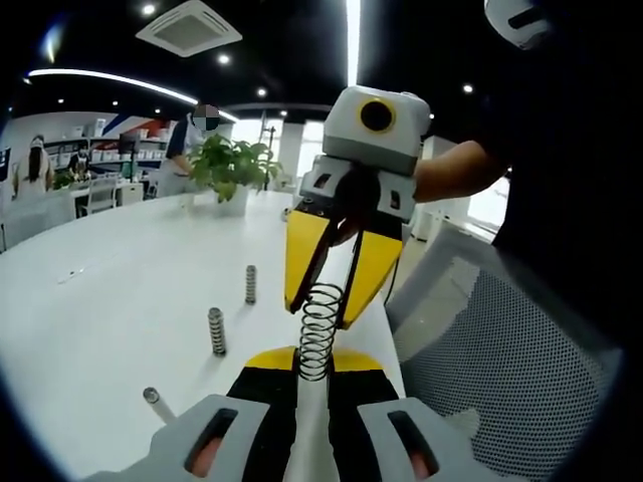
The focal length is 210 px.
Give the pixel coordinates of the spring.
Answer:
(319, 325)

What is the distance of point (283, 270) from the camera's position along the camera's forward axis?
40.9cm

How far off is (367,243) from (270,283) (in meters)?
0.282

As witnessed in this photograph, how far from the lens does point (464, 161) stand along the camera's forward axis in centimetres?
25.7

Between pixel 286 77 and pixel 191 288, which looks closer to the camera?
pixel 191 288

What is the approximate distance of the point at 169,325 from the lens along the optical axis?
20.3cm

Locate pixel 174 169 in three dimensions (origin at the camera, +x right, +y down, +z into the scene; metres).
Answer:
(-1.003, -0.570, 1.178)

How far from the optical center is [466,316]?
20.1cm

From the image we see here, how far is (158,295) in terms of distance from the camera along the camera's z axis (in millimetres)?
248

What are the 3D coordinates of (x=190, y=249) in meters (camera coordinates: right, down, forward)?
(-0.287, -0.001, 0.425)

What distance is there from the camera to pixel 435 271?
0.288m

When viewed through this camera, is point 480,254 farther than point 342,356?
Yes

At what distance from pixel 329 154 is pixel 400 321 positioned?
28.2cm

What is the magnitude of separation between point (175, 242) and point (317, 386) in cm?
46.9

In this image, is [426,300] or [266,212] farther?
[266,212]

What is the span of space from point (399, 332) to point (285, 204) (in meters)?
1.074

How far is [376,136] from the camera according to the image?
5.43 inches

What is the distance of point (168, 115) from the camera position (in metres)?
3.490
